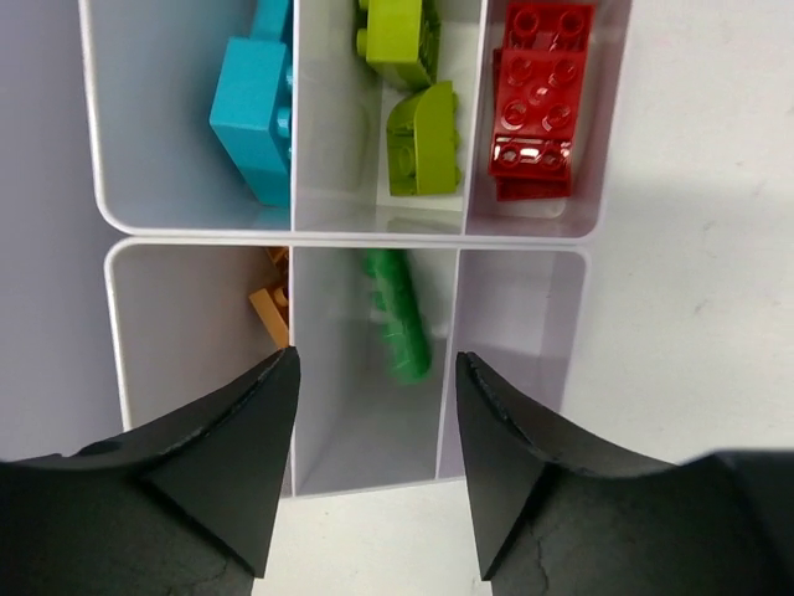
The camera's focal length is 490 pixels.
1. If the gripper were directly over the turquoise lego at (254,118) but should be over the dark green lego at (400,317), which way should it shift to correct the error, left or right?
Right.
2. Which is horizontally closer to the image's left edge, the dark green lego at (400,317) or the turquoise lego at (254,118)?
The turquoise lego.
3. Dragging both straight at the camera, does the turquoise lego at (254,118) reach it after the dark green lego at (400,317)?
No.
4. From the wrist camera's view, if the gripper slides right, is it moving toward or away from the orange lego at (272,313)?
Away from.
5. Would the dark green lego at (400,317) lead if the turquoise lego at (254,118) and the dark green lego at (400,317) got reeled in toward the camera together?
No.
